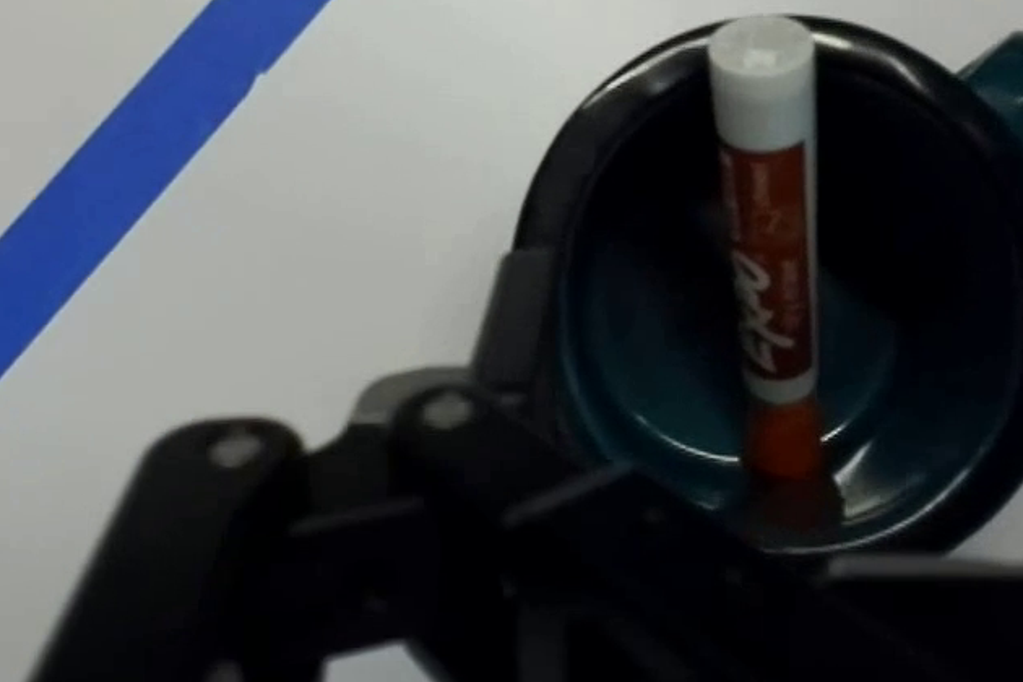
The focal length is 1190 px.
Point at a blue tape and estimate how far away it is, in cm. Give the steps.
Location: (38, 263)
Endpoints: (103, 122), (170, 181)
Apparent span = √((170 - 103)² + (181 - 122)²) = 89 px
Real span ≈ 2.3 cm
Distance from the camera = focal length · real span / apparent span = 1190 · 2.3 / 89 = 30.8 cm
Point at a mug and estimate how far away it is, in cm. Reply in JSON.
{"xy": [911, 280], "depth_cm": 27.3}
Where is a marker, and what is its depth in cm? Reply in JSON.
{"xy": [759, 52], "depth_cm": 20.5}
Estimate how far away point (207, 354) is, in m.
0.30
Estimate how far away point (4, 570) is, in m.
0.29
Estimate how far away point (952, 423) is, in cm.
23.7
